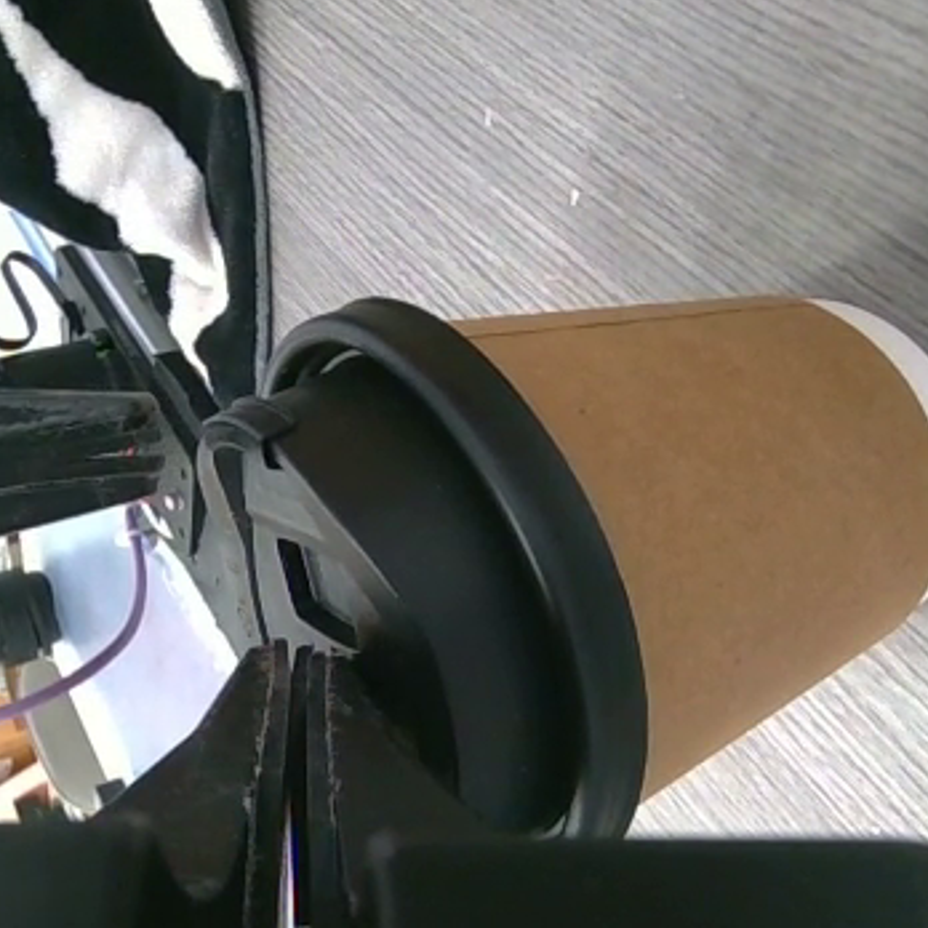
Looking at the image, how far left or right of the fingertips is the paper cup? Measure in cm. right: 6.3 cm
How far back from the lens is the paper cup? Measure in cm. 14.0 cm
